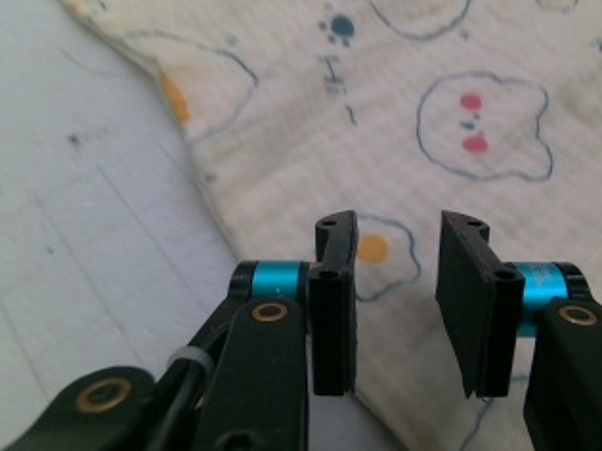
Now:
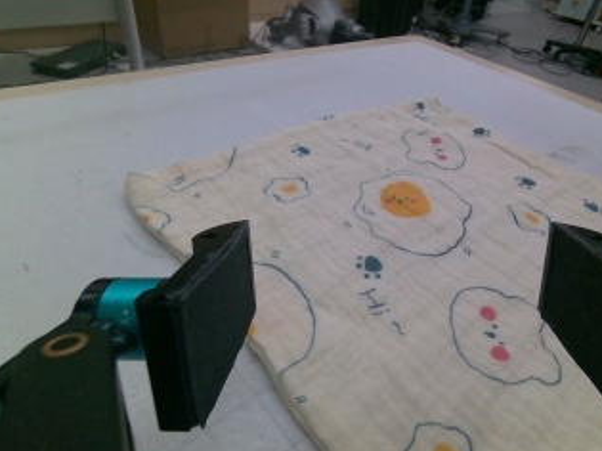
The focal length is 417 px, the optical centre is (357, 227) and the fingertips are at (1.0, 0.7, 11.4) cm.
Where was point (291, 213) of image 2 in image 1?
out of view
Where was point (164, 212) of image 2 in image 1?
[97, 1]
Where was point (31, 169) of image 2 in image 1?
out of view
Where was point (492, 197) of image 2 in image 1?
out of view
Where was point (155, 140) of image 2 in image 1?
out of view
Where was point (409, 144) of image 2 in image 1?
out of view
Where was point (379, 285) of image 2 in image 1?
[344, 56]
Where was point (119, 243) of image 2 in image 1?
[56, 62]
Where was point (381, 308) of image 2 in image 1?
[338, 85]
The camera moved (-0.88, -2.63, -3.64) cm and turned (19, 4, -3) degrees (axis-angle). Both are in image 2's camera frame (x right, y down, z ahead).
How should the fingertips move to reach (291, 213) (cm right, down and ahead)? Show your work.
Match in image 1: out of view, so can't triangulate
Depth by eye ~ 24.5 cm
Right of the camera = (x - centre x) * depth / focal length = (291 - 357) * 24.5 / 417 = -3.9 cm
Down from the camera = (y - centre y) * depth / focal length = (213 - 227) * 24.5 / 417 = -0.8 cm
Offset = (right, down, depth) - fingertips = (-3.9, -0.8, 24.5) - (1.0, 0.7, 11.4) = (-4.9, -1.5, 13.1) cm
Is that point where the fingertips would close? no
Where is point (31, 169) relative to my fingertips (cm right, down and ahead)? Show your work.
Match in image 1: out of view, so can't triangulate
Depth by eye ~ 24.5 cm
Right of the camera ~ -19.4 cm
Down from the camera ~ -3.5 cm
Offset = (right, down, depth) - fingertips = (-19.4, -3.5, 24.5) - (1.0, 0.7, 11.4) = (-20.4, -4.2, 13.1) cm
Is that point where the fingertips would close? no
